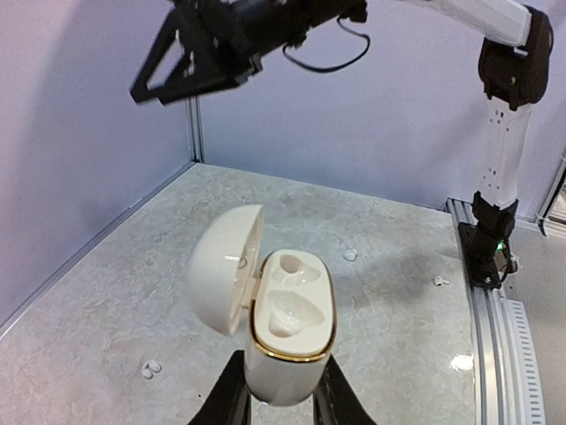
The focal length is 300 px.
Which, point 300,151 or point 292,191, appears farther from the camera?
point 300,151

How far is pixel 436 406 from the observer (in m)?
0.293

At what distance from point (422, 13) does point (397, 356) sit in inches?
25.96

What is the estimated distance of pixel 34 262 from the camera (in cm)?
42.2

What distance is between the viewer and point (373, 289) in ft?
1.536

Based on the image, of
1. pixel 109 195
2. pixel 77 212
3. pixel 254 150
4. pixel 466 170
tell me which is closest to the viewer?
pixel 77 212

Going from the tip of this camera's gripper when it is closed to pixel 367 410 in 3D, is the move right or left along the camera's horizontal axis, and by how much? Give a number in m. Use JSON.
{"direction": "right", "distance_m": 0.105}

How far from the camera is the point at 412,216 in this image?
2.121 feet

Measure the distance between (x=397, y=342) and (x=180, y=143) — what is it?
28.85 inches

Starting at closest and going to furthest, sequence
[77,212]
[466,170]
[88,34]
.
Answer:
[88,34]
[77,212]
[466,170]

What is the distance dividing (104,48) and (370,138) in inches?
25.12

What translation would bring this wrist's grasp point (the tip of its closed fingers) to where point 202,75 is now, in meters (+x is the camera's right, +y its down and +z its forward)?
(-0.054, -0.145, 0.099)

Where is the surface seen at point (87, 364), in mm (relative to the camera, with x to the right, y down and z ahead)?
(-272, 219, 325)

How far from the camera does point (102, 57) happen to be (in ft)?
1.564

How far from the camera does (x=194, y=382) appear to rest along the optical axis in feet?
1.077

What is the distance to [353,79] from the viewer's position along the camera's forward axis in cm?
64.5

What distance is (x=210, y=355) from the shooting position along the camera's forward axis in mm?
364

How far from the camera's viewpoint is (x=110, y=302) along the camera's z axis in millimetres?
421

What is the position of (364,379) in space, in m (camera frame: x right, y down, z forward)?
(0.109, 0.221, 0.337)

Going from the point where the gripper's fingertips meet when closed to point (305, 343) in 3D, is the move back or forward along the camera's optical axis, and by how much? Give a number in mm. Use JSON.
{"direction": "back", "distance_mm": 26}

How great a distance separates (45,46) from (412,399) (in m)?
0.767

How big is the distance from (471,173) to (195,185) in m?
0.705

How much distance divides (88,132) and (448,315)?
2.403 ft

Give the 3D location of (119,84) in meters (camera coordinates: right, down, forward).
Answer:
(-0.344, -0.265, 0.545)

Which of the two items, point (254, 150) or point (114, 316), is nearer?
point (114, 316)

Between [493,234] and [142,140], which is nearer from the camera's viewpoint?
[493,234]

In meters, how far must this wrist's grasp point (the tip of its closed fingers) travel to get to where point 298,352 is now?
0.035
